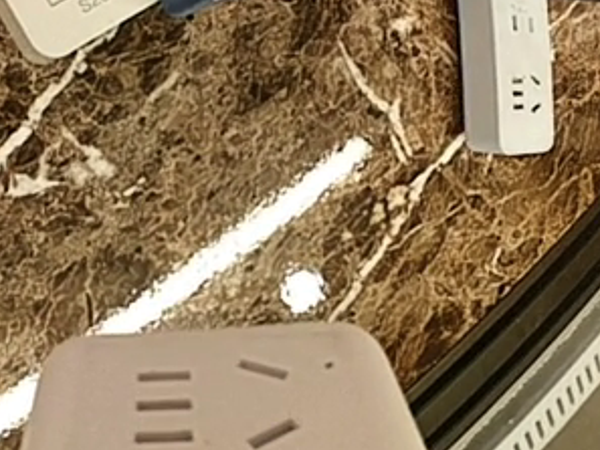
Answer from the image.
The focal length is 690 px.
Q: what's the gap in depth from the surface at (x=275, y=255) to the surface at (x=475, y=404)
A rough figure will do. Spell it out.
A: Eight centimetres
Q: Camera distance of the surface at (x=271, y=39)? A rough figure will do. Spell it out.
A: Thirty centimetres
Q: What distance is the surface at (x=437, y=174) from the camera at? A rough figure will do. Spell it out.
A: Thirty-six centimetres
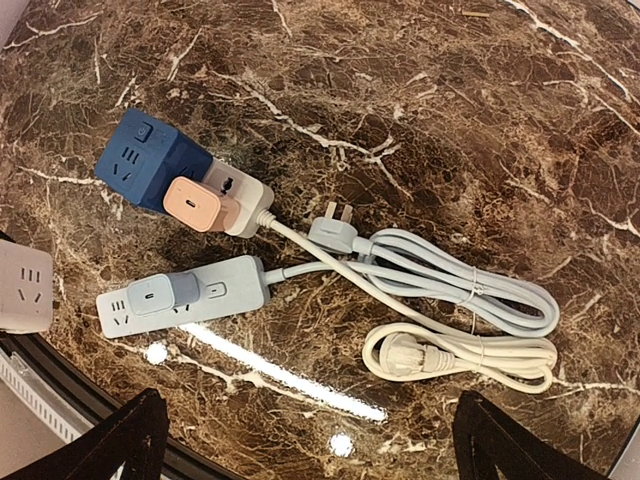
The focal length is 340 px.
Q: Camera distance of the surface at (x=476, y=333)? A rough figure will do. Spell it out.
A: Twenty-six centimetres
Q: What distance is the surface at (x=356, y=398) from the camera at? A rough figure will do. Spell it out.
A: Twenty-seven centimetres
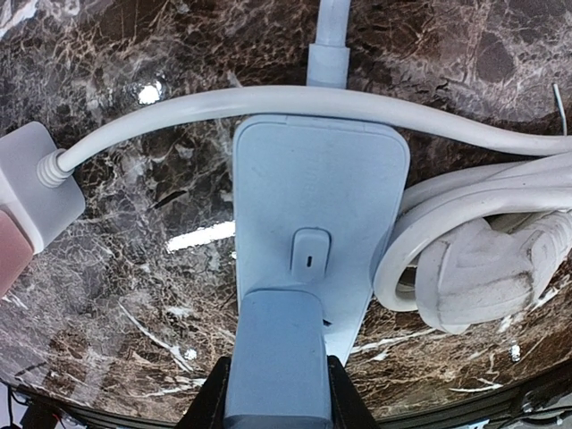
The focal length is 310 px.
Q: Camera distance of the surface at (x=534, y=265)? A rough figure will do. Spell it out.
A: Six centimetres
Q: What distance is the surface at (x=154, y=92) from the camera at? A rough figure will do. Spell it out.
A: Nine centimetres
